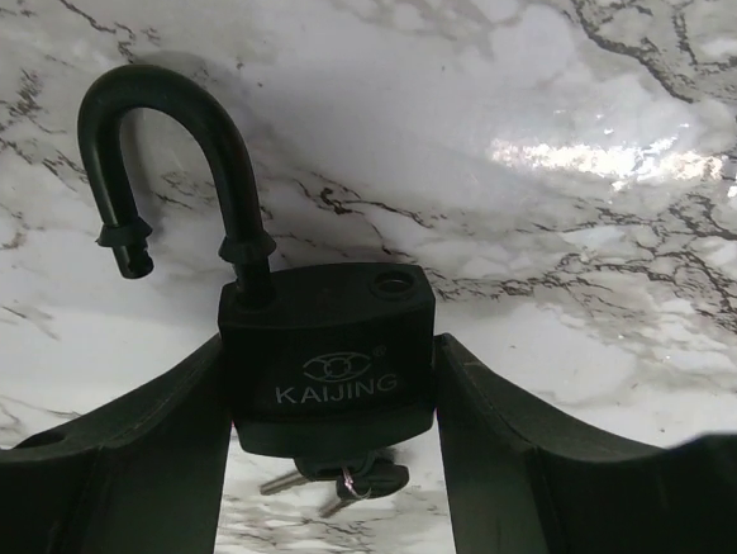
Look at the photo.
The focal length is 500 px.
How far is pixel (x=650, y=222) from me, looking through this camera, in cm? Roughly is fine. 13 centimetres or so.
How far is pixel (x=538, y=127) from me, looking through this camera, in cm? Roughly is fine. Roughly 12 centimetres from the viewpoint.
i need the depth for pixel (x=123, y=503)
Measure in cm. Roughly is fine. Somewhere near 7 centimetres.
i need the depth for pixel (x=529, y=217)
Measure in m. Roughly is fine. That's 0.13 metres.
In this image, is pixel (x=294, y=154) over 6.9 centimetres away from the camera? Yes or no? yes
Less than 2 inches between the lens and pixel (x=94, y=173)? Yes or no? no
